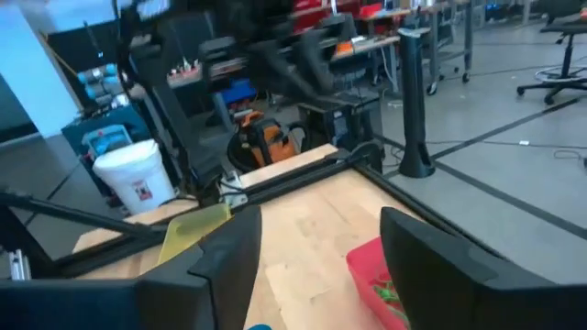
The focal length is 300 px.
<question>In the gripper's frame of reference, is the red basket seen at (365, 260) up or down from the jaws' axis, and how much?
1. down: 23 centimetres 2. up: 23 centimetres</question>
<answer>1</answer>
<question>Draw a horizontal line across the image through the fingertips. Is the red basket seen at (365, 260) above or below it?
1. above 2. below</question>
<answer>2</answer>
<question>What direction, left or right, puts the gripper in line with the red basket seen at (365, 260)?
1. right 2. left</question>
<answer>1</answer>
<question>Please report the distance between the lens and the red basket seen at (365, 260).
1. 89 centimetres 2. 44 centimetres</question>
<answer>2</answer>
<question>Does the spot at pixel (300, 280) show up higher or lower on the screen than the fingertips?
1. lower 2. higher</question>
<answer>1</answer>
